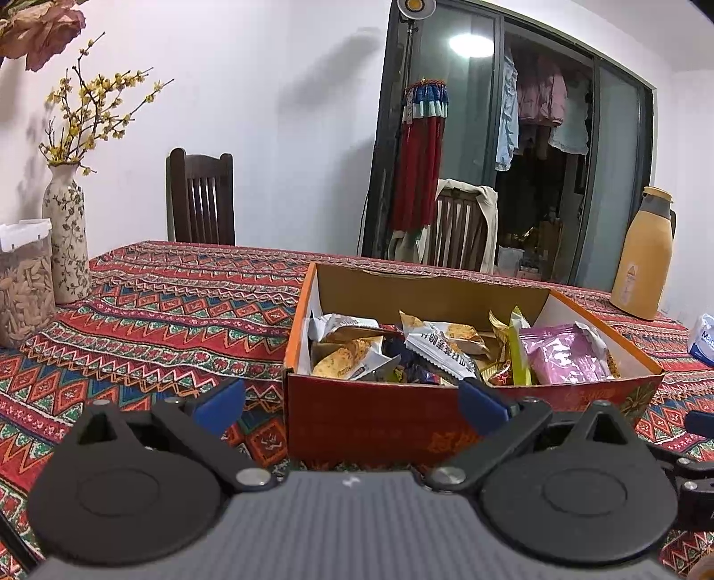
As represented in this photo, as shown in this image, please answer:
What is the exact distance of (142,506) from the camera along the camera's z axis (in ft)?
0.14

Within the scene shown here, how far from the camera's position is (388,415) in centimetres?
17.8

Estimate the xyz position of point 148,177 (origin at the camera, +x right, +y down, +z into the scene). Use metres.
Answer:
(-0.492, -0.291, 0.657)

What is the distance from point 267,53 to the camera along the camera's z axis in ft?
4.15

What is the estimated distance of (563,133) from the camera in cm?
230.0

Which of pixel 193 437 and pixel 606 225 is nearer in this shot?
pixel 193 437

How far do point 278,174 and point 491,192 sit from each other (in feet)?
3.91

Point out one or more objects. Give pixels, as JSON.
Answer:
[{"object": "flowered ceramic vase", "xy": [67, 236]}]

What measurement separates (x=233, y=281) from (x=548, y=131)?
3.33m

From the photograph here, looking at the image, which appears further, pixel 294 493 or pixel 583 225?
pixel 583 225

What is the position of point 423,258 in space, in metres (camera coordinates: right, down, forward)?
(0.361, -0.202, 1.673)

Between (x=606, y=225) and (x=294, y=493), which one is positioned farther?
(x=606, y=225)

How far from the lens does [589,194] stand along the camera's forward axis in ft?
6.49

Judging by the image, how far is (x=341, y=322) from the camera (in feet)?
0.91

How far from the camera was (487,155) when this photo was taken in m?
1.90

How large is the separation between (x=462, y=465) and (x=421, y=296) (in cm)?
33.7

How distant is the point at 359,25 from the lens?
151.8cm

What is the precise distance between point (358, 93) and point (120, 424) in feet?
6.64
